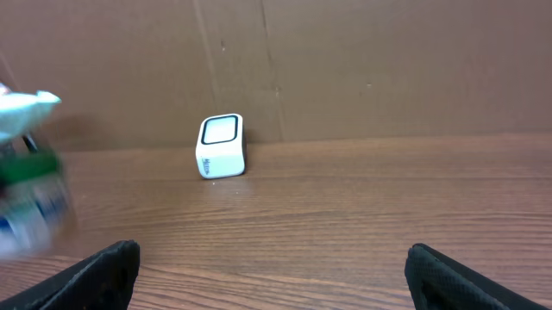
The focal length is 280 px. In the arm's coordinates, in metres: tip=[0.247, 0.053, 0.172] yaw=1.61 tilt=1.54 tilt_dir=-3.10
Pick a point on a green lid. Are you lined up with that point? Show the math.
Green lid: at (43, 162)
Spot straight below the gripper: below the picture
Offset right in the picture ~ -0.220 m
Offset up in the picture ~ 0.156 m
Picture right, in the arm's axes = (cos(yaw), sin(yaw)) = (cos(1.61), sin(1.61)) = (-0.039, 0.999)
Picture up, in the arm's axes = (-sin(yaw), cos(yaw)) = (-0.999, -0.039)
Move = offset right * picture right + offset up * picture up = -0.220 * (-0.039, 0.999) + 0.156 * (-0.999, -0.039) = (-0.147, -0.226) m
Goal = tip + move = (0.247, 0.053) + (-0.147, -0.226) = (0.100, -0.173) m
Length of the move = sqrt((-0.147)**2 + (-0.226)**2) = 0.270 m
Lined up (within 0.02 m)? 0.270 >= 0.02, so no
